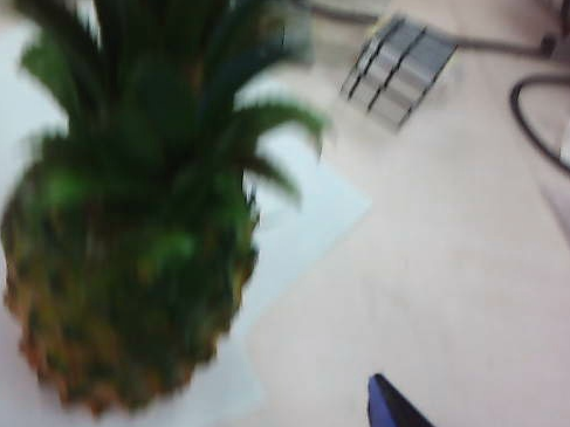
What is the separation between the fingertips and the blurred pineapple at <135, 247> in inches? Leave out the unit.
2.7
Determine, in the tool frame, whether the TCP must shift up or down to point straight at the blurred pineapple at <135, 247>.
down
